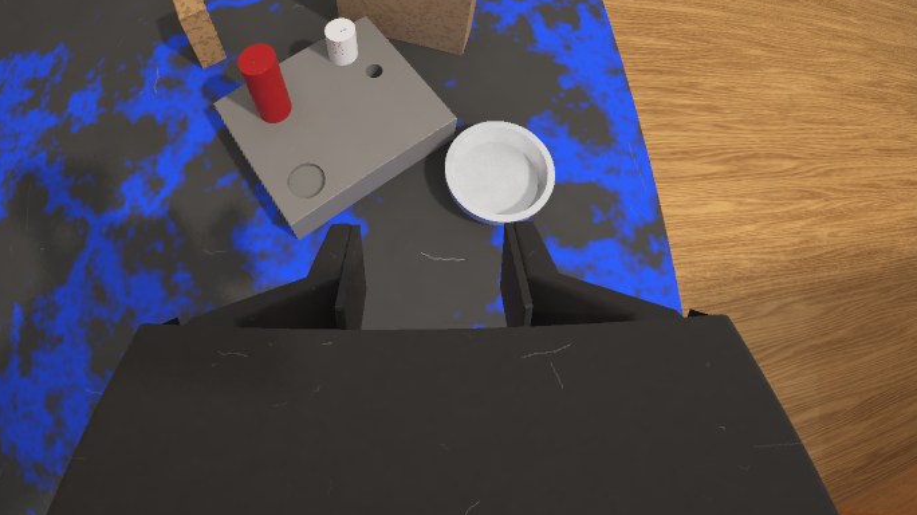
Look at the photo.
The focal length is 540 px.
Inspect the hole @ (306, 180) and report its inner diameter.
~20 mm

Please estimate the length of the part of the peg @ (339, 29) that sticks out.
~23 mm

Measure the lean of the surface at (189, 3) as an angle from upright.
~90°

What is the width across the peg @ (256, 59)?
~20 mm

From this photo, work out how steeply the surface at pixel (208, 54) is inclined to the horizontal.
~90°

